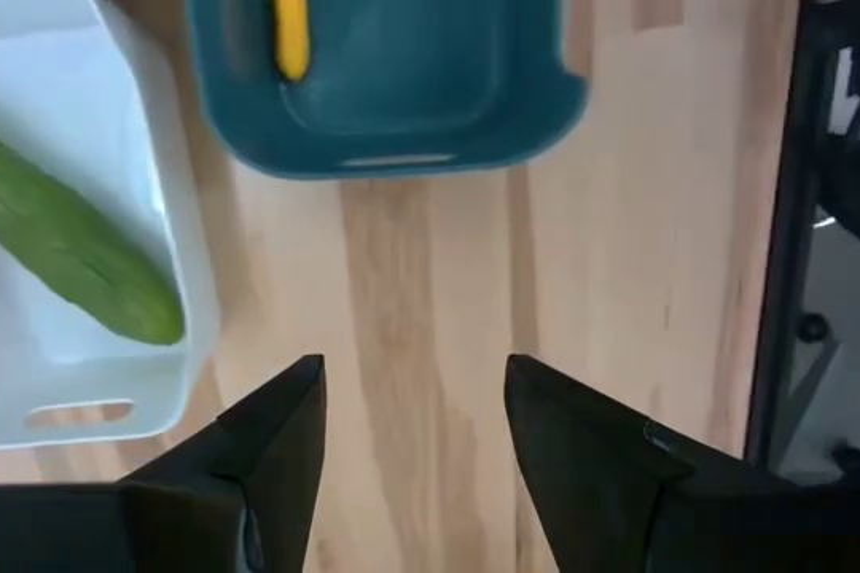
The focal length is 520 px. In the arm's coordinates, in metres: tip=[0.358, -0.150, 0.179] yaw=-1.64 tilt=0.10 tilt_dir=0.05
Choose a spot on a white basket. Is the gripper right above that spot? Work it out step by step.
White basket: pixel (5, 390)
Going straight down, the gripper lands at: (392, 247)
Error right in the image ≈ -0.212 m
Error up in the image ≈ -0.072 m
Image right, in the arm's axes = (cos(yaw), sin(yaw)) = (cos(-1.64), sin(-1.64)) = (-0.069, -0.998)
Image up, in the arm's axes = (-sin(yaw), cos(yaw)) = (0.998, -0.069)
Move = error right · image right + error up · image up = -0.212 · (-0.069, -0.998) + (-0.072) · (0.998, -0.069) = (-0.057, 0.217) m
New position = tip + move = (0.358, -0.150) + (-0.057, 0.217) = (0.301, 0.067) m
Distance to move = √((-0.057)² + 0.217²) = 0.224 m
Lined up (within 0.02 m)? 0.224 ≥ 0.02, so no
